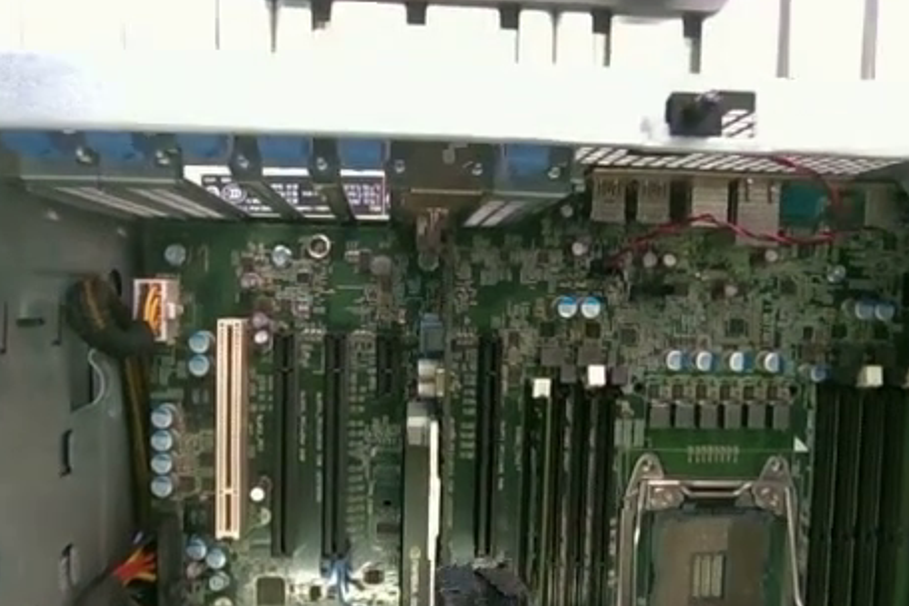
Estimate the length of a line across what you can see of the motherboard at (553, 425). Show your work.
Physical span ≈ 27.9 cm
Opposite edges: (152, 418), (833, 430)
Span in the image = sqrt((833 - 152)^2 + (430 - 418)^2) = 681 px
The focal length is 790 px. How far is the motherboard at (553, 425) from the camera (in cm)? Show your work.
Distance from the camera = focal length * physical span / span in the image = 790 * 27.9 / 681 = 32.4 cm
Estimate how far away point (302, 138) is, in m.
0.19
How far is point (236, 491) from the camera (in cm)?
30.5
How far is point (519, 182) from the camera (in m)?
0.21
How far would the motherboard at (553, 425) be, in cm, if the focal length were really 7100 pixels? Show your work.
Distance from the camera = focal length * physical span / span in the image = 7100 * 27.9 / 681 = 290.9 cm
